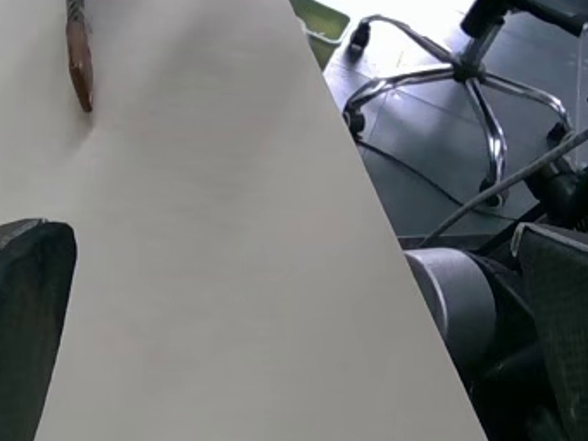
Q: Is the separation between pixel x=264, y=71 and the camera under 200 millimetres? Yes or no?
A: no
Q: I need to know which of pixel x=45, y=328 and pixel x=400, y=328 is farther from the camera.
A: pixel x=400, y=328
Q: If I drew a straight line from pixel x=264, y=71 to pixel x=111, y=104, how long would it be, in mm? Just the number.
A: 75
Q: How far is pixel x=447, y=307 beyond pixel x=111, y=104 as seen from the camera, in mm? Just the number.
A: 105
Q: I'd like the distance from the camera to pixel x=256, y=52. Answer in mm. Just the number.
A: 302
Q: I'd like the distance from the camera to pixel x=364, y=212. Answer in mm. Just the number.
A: 251
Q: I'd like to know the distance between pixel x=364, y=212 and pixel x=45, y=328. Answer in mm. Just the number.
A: 175
